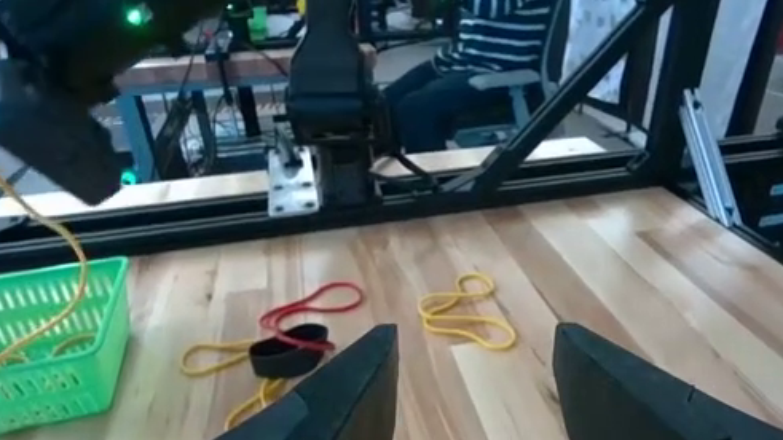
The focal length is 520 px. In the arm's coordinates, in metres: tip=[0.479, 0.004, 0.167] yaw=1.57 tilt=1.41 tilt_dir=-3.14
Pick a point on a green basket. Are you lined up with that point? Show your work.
Green basket: at (47, 389)
Going straight down, the gripper lands: below the picture
Gap right in the picture ~ -0.244 m
Gap up in the picture ~ 0.138 m
Picture right, in the arm's axes = (cos(yaw), sin(yaw)) = (cos(1.57), sin(1.57)) = (0.001, 1.000)
Picture up, in the arm's axes = (-sin(yaw), cos(yaw)) = (-1.000, 0.001)
Move = gap right * picture right + gap up * picture up = -0.244 * (0.001, 1.000) + 0.138 * (-1.000, 0.001) = (-0.138, -0.244) m
New position = tip + move = (0.479, 0.004) + (-0.138, -0.244) = (0.341, -0.240) m
Length of the move = sqrt((-0.138)**2 + (-0.244)**2) = 0.280 m
Lined up (within 0.02 m)? 0.280 >= 0.02, so no
